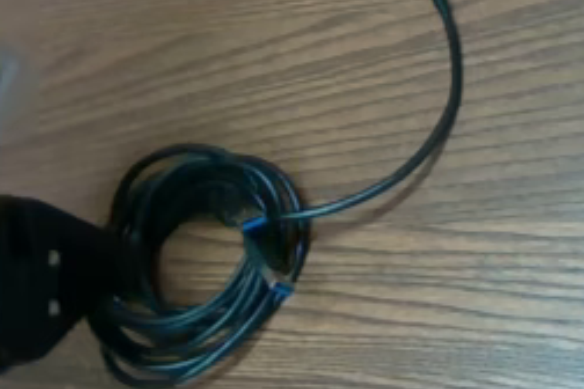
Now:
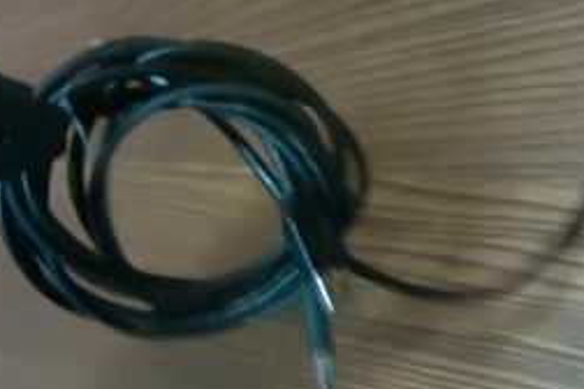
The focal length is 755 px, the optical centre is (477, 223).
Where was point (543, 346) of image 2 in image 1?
[365, 381]
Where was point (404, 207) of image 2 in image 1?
[224, 261]
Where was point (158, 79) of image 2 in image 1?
moved
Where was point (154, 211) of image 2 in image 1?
out of view
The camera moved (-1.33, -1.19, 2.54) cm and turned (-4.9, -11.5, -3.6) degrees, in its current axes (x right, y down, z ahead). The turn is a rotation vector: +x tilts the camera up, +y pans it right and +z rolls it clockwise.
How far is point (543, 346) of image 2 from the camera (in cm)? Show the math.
Same point in image 1: (365, 381)
Lens distortion: small
Without the rotation = (365, 381) rotated by (4.9, 11.5, 3.6) degrees = (510, 311)
Shift in y = 311 − 346 = -35 px
Pixels from centre = 311 − 223 = 88 px
Depth = (focal length × move down − pixels from centre × move ahead) ÷ shift = (755 × (-1.19) − 88 × 2.54) ÷ (-35) = (-898.45 − 223.52) ÷ (-35) = -1121.97 ÷ (-35) = 32.1 cm
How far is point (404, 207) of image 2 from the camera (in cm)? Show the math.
Same point in image 1: (224, 261)
Lens distortion: small
Without the rotation = (224, 261) rotated by (4.9, 11.5, 3.6) degrees = (384, 185)
Shift in y = 185 − 207 = -22 px
Pixels from centre = 185 − 223 = -38 px
Depth = (focal length × move down − pixels from centre × move ahead) ÷ shift = (755 × (-1.19) − (-38) × 2.54) ÷ (-22) = (-898.45 − (-96.52)) ÷ (-22) = -801.93 ÷ (-22) = 36.5 cm
